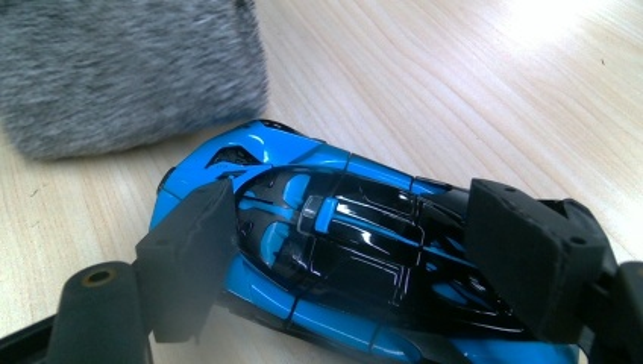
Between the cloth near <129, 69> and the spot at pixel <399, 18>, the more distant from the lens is the spot at pixel <399, 18>.
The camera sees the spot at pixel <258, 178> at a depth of 114 millimeters.
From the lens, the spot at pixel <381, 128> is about 161 millimeters away.
